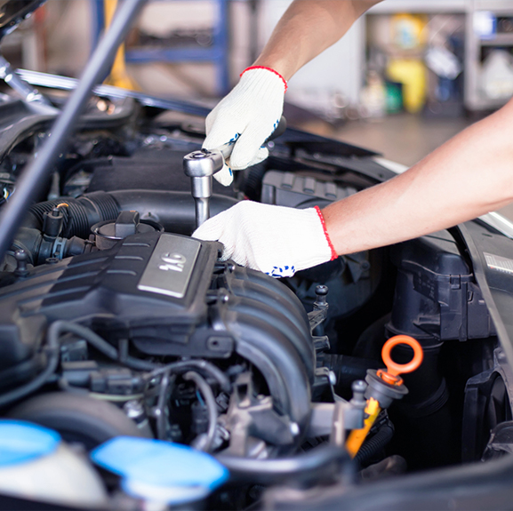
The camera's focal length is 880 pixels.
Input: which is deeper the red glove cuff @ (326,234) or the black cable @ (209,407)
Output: Looks like the red glove cuff.
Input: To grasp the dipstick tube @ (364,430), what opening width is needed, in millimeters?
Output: Something like 18 mm.
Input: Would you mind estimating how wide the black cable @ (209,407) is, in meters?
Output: Close to 0.010 m.
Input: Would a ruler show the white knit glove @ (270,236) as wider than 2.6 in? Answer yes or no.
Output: Yes
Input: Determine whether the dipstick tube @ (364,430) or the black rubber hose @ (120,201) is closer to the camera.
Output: The dipstick tube is the nearer one.
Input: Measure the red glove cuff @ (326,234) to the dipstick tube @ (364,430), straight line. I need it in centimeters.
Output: 25.9 cm
